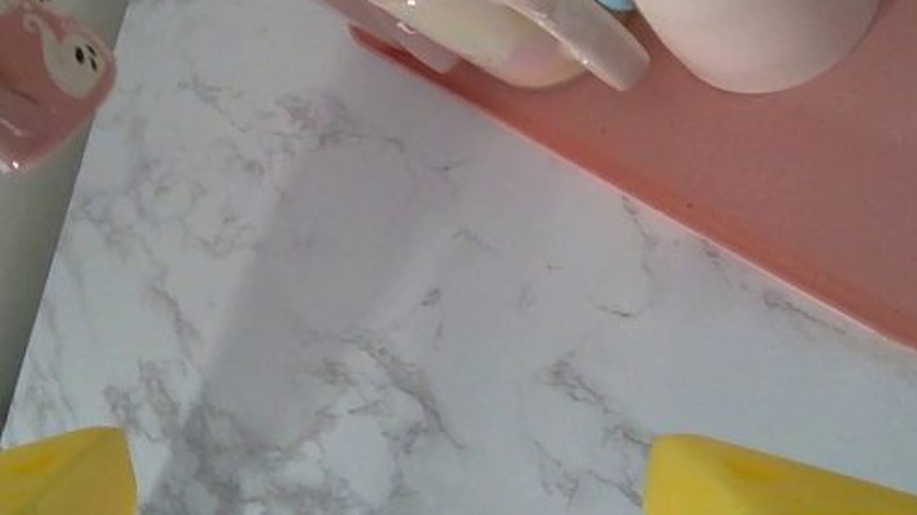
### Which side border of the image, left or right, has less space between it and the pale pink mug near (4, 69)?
left

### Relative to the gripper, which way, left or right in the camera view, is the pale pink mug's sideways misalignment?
left

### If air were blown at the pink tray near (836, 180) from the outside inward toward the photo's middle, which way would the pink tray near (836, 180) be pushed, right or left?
left

